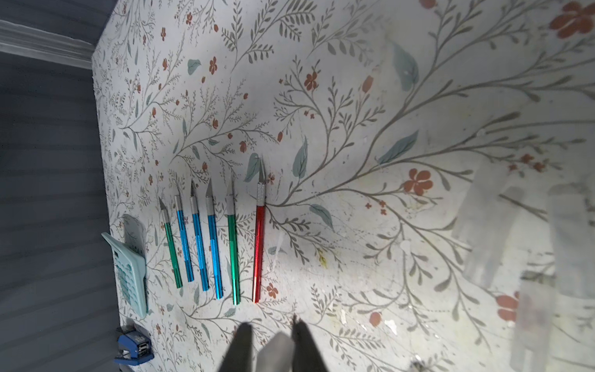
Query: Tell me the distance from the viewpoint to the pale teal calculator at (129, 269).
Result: About 17.7 inches.
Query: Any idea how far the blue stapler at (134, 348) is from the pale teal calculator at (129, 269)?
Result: About 5.5 inches.
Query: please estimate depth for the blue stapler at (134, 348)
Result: About 18.1 inches.
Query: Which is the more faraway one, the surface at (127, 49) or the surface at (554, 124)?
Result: The surface at (127, 49).
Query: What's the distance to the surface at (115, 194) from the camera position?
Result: About 21.8 inches.
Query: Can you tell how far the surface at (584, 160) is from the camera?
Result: About 4.9 inches.
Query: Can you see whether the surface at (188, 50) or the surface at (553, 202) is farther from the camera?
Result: The surface at (188, 50).
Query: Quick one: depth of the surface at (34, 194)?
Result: About 21.2 inches.
